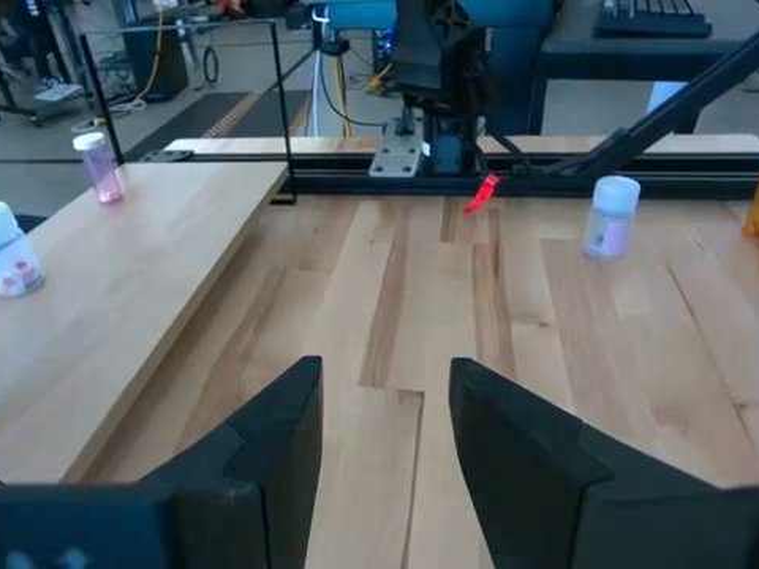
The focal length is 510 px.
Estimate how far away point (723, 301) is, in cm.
36.5
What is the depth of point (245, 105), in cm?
352.3
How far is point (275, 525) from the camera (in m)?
0.065
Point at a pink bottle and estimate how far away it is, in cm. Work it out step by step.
Position in the image: (95, 162)
Opposite edges: (86, 135), (116, 199)
Size in the image = sqrt((116 - 86)^2 + (199 - 135)^2) = 71 px
Physical size: about 6.3 cm
Distance from the camera = focal length * physical size / size in the image = 510 * 6.3 / 71 = 45.3 cm
